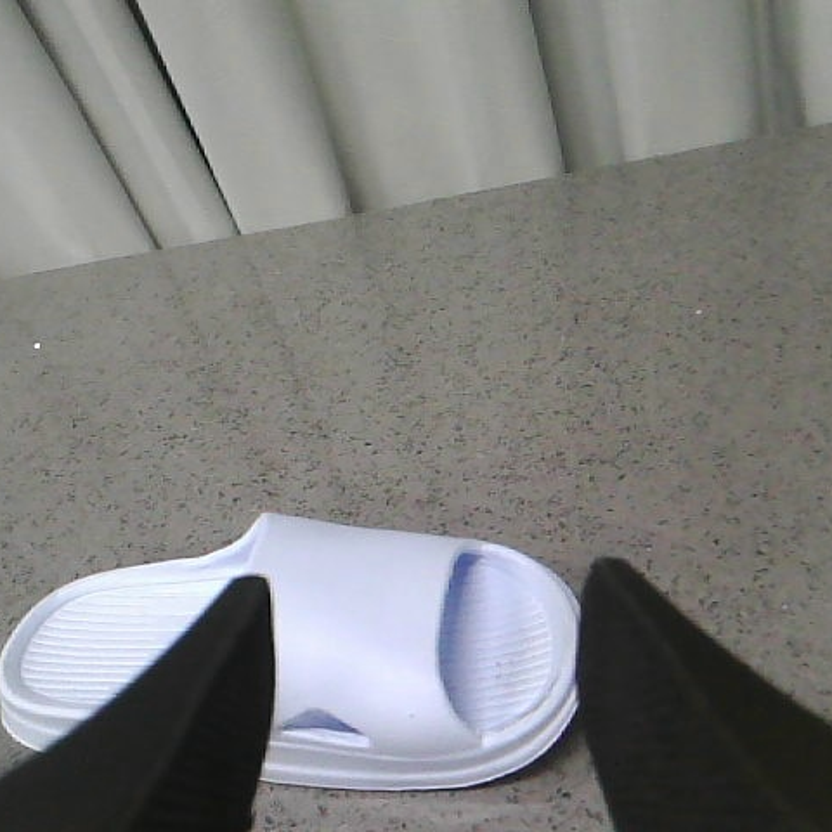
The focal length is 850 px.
Depth to the slipper at (427, 645), please. Give it in inches. Answer in a sentence. From the lens, the slipper at (427, 645) is about 11.5 inches away.
Determine, in the wrist camera frame, whether the TCP must shift up or down to point straight at the slipper at (427, 645). Answer in a sentence. The gripper, to aim squarely at the slipper at (427, 645), must move in the image down.
